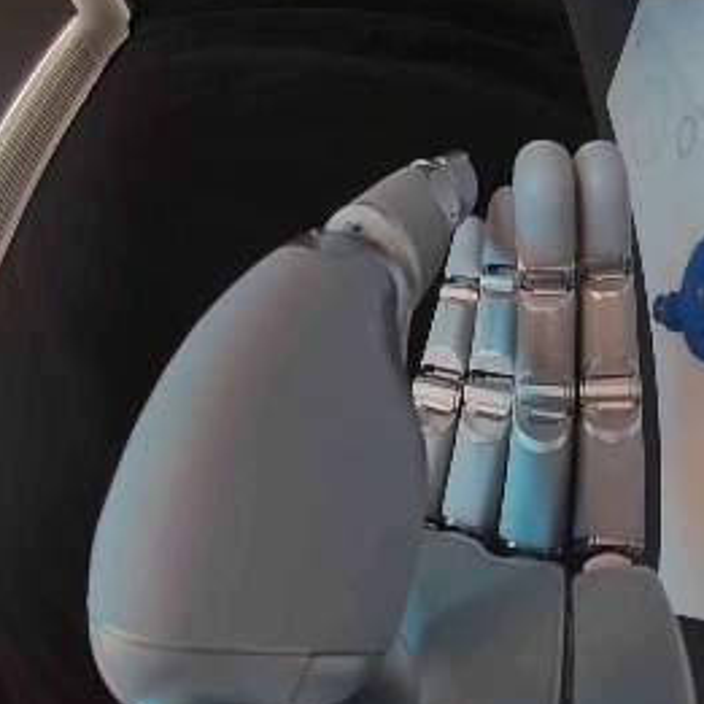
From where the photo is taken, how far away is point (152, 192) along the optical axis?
77.8cm

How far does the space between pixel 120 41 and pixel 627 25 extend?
5.279 ft

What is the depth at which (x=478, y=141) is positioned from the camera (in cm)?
61.9

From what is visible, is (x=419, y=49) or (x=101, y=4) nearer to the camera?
(x=419, y=49)

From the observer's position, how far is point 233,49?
83.4 centimetres

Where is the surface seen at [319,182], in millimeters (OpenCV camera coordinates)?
(-64, -260, 670)

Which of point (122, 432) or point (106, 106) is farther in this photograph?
point (106, 106)

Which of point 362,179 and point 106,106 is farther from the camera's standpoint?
point 106,106

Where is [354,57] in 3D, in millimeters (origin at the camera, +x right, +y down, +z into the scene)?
(1, -533, 725)

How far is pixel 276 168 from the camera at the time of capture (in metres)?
0.702

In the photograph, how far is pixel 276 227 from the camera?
0.670 metres

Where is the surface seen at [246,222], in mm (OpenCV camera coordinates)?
(-209, -201, 688)

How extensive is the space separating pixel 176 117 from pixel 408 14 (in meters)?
0.628

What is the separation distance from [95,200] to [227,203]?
18.81 inches

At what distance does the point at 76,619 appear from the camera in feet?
1.787

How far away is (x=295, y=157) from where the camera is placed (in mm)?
696

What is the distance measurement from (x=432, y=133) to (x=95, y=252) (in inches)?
32.85

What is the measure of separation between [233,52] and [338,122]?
42.2 cm

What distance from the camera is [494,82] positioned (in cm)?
63.3

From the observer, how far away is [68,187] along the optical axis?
897 millimetres

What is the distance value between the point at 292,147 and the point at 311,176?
83mm
